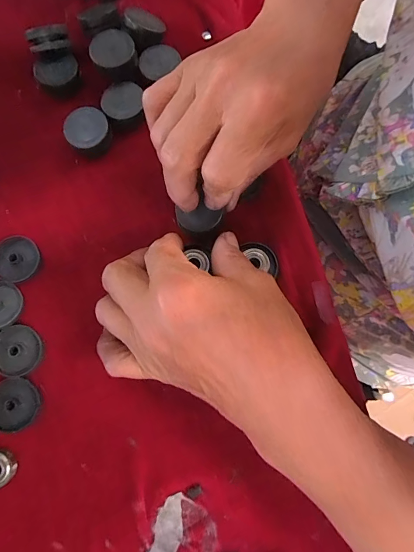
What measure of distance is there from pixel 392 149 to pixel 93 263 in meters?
0.218

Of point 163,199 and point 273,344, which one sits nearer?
point 273,344

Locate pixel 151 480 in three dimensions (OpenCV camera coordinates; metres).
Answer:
(-0.035, 0.130, 0.220)

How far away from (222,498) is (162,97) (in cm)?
24.7

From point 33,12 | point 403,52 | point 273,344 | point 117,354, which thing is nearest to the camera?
point 273,344

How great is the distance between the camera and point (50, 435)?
0.225 metres

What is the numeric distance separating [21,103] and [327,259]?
0.959 feet

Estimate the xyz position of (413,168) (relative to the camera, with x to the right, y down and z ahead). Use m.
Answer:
(0.127, -0.067, 0.210)

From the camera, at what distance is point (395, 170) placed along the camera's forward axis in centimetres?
22.0

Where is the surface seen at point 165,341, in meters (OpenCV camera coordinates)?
(-0.020, 0.031, 0.166)

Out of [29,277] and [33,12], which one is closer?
[29,277]

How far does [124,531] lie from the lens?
0.214 m

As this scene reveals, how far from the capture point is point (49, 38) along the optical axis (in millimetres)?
250

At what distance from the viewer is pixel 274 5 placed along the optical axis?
0.199m

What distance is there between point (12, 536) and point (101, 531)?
0.056 metres

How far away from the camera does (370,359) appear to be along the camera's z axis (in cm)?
35.8

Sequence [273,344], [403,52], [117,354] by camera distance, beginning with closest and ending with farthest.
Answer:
[273,344]
[117,354]
[403,52]

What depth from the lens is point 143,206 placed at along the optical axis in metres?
0.254

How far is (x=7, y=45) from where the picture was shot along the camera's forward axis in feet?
0.917

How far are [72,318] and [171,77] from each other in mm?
168

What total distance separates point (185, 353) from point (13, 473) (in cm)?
15.7

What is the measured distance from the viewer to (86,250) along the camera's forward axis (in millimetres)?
248

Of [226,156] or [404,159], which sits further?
[404,159]
